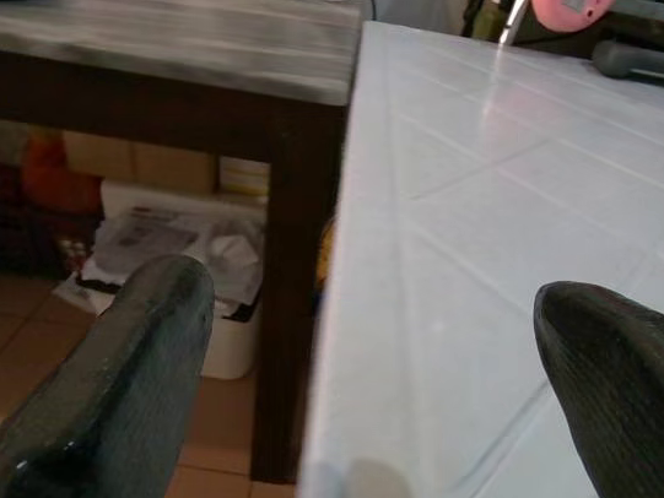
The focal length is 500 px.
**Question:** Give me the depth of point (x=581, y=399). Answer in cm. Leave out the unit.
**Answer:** 8.2

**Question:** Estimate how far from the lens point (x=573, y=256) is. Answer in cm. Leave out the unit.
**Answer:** 25.3

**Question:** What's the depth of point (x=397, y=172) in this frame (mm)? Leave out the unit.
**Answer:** 307

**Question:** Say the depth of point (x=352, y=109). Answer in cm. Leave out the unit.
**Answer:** 39.5

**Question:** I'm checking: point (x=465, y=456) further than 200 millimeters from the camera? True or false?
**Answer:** False.

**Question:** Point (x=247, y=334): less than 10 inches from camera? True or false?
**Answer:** False.

